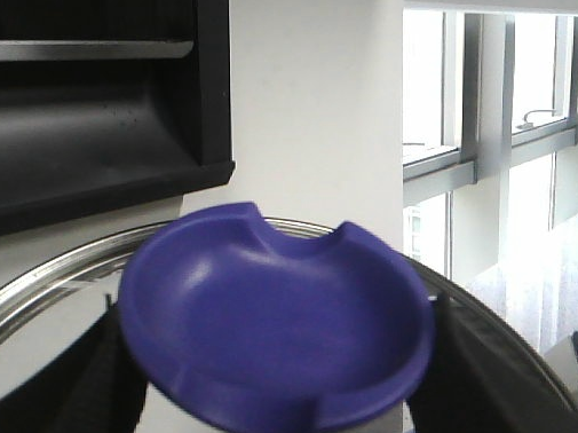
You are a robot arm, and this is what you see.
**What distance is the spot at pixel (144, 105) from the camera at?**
0.472 meters.

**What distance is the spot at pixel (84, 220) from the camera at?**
0.481 meters.

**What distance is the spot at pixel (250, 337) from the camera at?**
0.111 meters.

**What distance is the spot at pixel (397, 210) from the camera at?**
0.828 meters.

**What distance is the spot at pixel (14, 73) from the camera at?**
0.397 meters.

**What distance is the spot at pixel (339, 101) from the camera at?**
0.694 meters.

